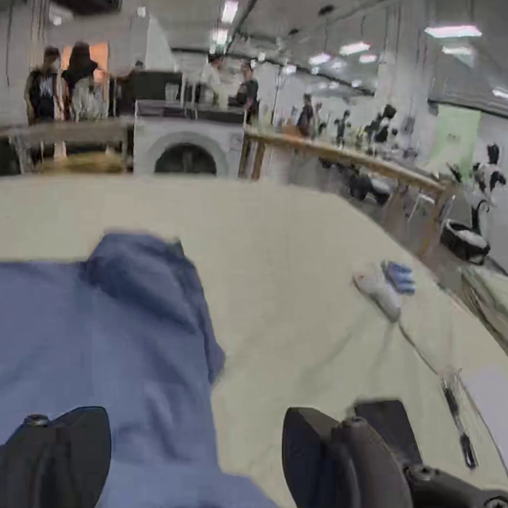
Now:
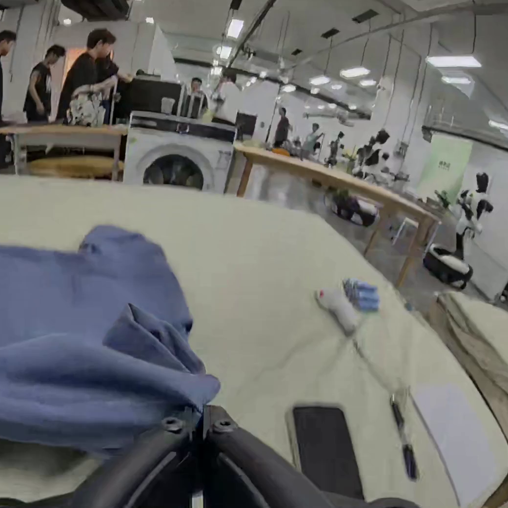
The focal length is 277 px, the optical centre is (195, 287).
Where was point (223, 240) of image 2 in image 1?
[249, 226]
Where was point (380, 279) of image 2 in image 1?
[411, 259]
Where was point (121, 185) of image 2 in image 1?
[133, 178]
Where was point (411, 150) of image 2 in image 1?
[418, 124]
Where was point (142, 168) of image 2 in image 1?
[152, 159]
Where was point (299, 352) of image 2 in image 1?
[348, 343]
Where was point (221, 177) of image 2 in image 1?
[234, 162]
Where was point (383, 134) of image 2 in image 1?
[390, 109]
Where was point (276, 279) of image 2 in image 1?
[311, 265]
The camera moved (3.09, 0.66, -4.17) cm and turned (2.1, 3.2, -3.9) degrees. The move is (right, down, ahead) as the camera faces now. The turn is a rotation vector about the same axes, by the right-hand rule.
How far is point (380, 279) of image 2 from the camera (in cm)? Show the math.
Same point in image 1: (411, 259)
Lens distortion: too large to triangulate
Depth ≈ 70.6 cm
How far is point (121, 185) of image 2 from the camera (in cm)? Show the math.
Same point in image 1: (133, 178)
Lens distortion: too large to triangulate
Depth ≈ 100.1 cm
